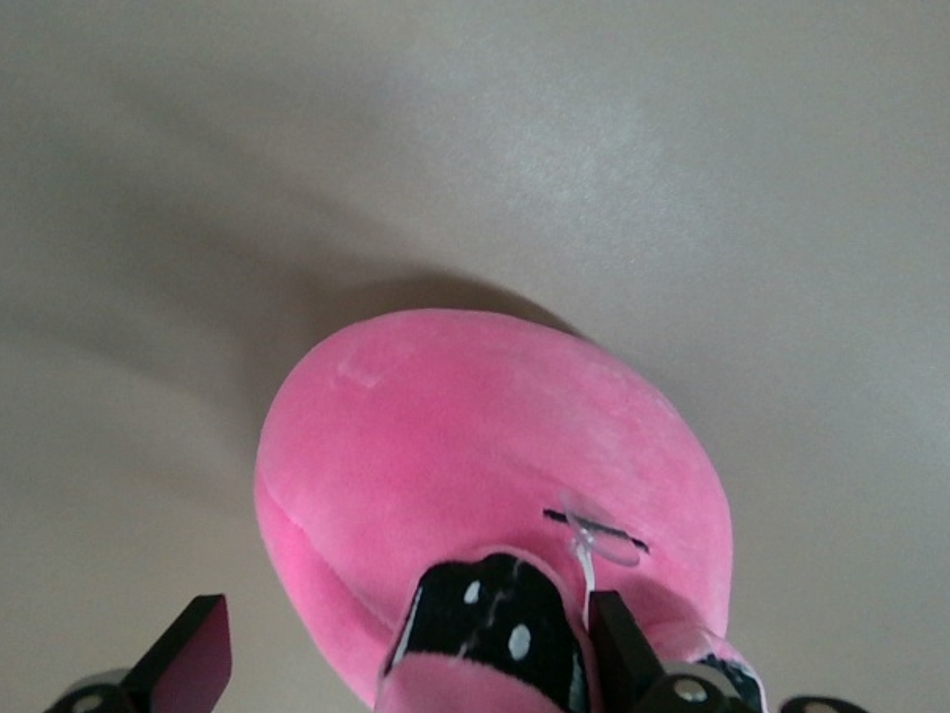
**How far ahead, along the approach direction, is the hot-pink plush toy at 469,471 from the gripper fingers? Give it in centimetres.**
2 cm along the approach axis.

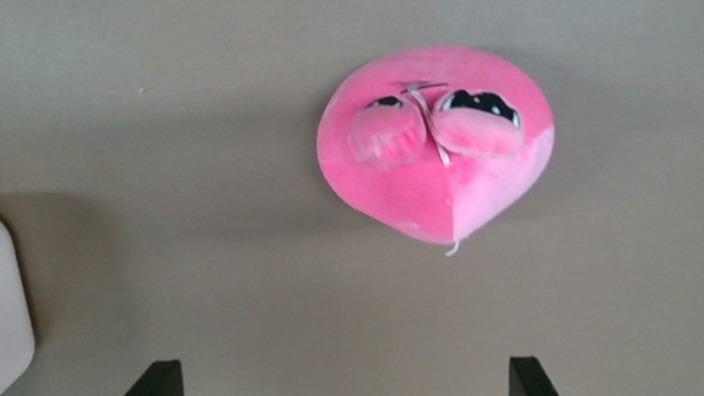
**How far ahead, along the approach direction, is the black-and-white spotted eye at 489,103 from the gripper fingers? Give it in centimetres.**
19 cm along the approach axis.

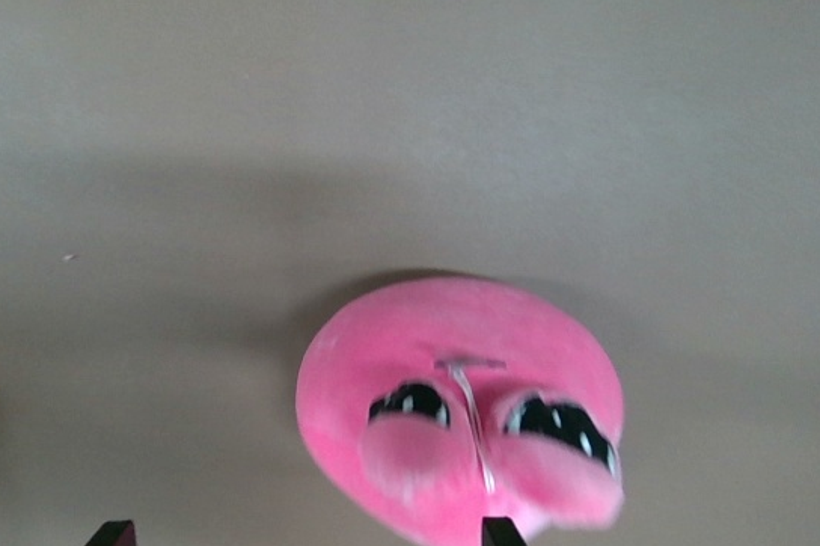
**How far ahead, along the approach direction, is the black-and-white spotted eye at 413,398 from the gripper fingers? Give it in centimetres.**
8 cm along the approach axis.

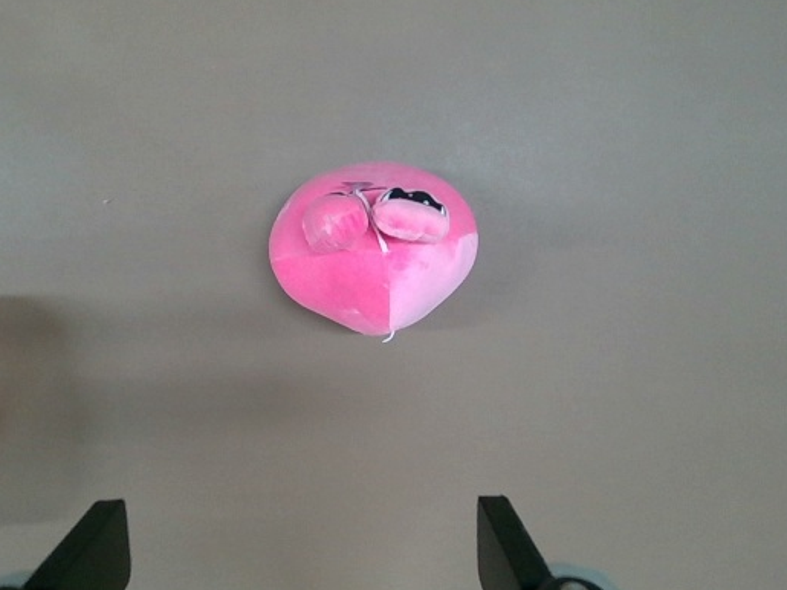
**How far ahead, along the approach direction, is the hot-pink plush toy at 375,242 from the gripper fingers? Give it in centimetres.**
30 cm along the approach axis.

